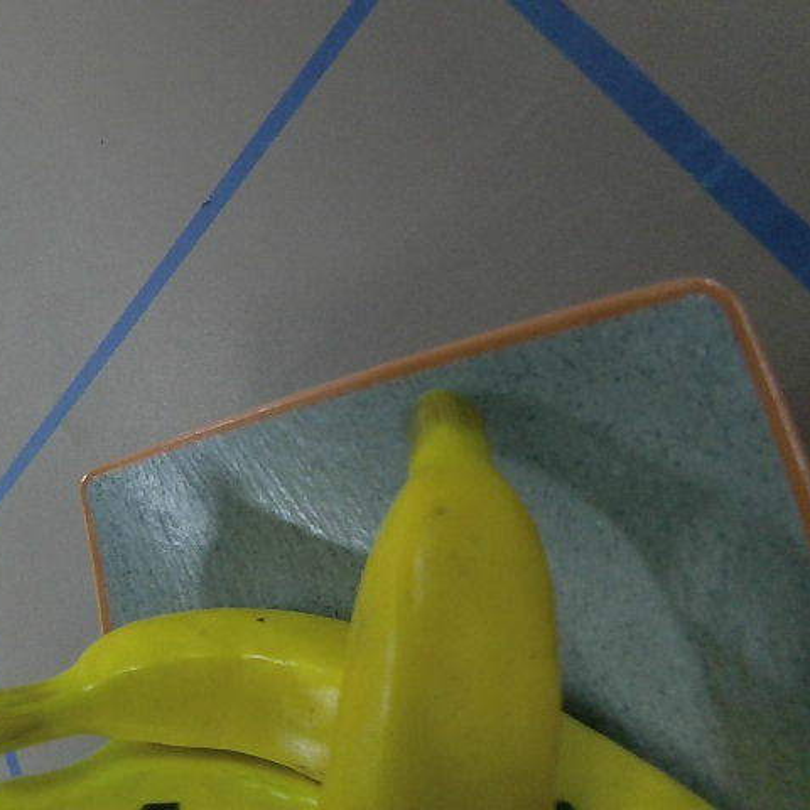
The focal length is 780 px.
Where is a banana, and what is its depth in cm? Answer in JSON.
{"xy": [451, 692], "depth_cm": 11.7}
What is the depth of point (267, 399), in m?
0.303
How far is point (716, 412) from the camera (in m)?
0.153
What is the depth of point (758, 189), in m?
0.198
